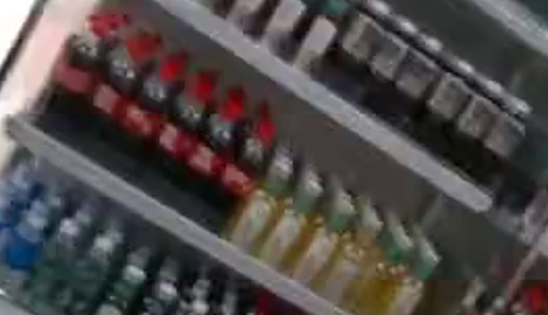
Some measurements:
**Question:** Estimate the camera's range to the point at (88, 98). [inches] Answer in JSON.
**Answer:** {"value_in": 51.5}

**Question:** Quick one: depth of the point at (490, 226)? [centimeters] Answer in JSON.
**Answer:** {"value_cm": 134.9}

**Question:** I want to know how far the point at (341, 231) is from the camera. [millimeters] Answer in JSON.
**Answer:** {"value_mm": 1381}

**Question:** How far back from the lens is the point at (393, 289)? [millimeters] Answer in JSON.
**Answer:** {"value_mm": 1394}

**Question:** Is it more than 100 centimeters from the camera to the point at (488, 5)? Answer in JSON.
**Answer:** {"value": true}

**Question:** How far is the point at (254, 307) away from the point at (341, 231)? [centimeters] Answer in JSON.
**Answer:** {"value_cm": 26.9}

